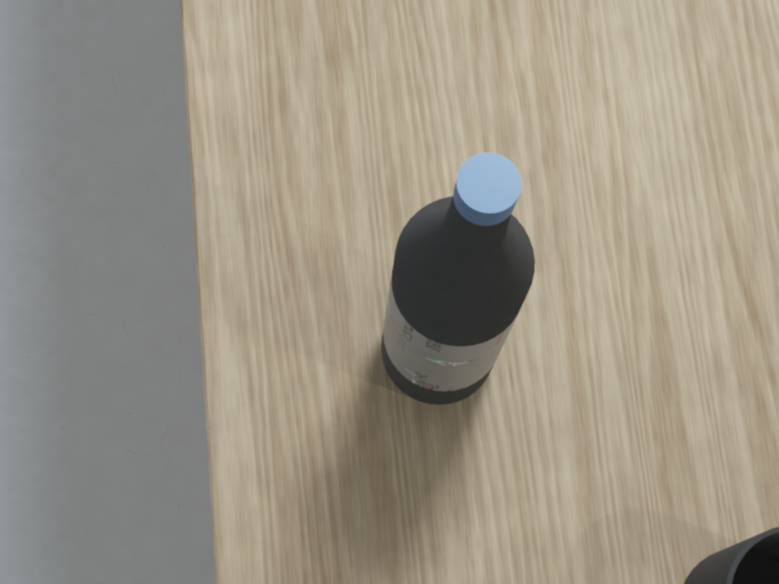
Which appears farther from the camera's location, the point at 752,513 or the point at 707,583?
the point at 752,513

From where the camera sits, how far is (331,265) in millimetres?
943

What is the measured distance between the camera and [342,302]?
93.5cm

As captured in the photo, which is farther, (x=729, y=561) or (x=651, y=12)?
(x=651, y=12)

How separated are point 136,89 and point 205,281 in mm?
1068

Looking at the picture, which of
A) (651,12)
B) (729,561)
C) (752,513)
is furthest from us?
(651,12)

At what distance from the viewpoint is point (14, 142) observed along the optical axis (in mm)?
1910

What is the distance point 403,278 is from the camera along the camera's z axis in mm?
741

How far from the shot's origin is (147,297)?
73.00 inches

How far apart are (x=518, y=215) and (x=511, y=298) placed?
0.762ft

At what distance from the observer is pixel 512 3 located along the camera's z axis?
100.7 centimetres

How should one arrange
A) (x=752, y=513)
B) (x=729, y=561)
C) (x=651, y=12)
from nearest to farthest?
(x=729, y=561) → (x=752, y=513) → (x=651, y=12)

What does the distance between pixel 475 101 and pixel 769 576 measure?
0.38 metres

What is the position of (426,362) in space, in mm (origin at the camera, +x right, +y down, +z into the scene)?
(22, 42, 823)

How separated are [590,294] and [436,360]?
177 mm

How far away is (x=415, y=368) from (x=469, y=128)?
0.691 feet

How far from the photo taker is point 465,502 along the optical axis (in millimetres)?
900

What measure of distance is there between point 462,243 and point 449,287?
0.04 metres

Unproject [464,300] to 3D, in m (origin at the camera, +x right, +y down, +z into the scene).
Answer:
(0.039, 0.004, 0.722)

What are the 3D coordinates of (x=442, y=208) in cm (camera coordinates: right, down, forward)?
(2.7, -4.3, 71.9)

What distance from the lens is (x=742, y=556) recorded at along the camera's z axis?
2.580ft

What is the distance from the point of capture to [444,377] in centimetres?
84.5
